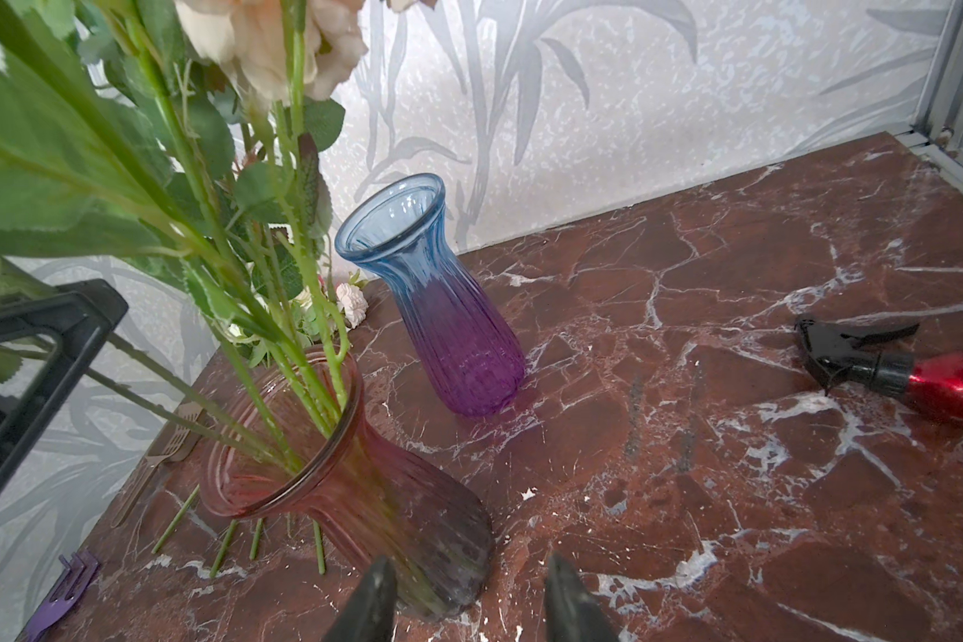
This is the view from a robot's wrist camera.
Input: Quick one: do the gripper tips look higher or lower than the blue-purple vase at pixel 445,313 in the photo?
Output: In the photo, the gripper tips appear lower than the blue-purple vase at pixel 445,313.
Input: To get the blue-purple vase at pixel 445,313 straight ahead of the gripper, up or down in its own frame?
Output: It's down in the gripper's frame.
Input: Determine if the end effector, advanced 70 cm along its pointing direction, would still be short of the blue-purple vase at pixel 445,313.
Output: no
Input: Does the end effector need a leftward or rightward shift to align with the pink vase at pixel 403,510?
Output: Left!
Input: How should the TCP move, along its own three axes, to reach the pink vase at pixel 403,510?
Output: It's 3.6 cm to the left, 11.0 cm down and 11.8 cm forward.
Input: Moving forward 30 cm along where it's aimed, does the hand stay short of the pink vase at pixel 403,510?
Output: no
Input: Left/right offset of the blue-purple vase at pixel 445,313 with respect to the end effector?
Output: Should be 1.2 cm to the left.
